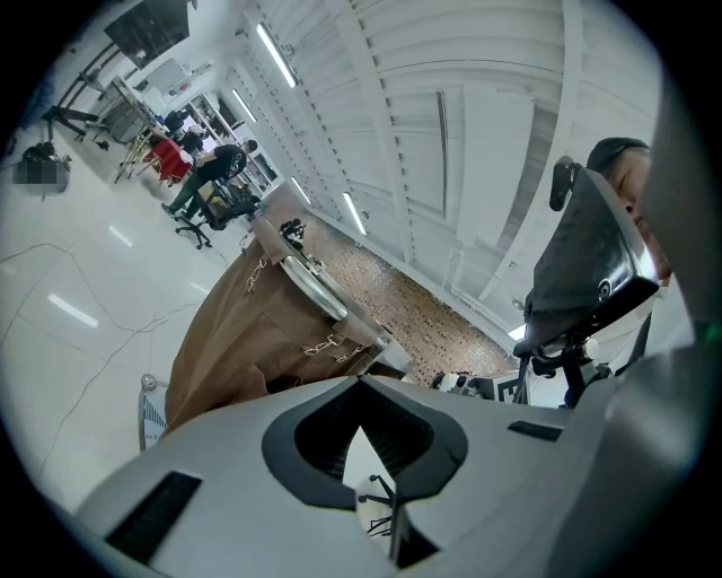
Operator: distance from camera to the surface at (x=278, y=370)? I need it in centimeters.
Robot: 26.0 centimeters
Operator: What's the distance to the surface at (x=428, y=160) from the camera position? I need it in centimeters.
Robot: 160.6 centimeters
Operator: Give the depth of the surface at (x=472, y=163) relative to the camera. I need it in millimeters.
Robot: 1178 millimeters
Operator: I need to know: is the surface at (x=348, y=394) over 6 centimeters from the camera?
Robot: Yes
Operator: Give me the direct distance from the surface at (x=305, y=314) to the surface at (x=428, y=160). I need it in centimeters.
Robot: 215.4 centimeters
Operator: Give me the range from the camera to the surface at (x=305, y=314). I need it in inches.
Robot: 10.2 inches
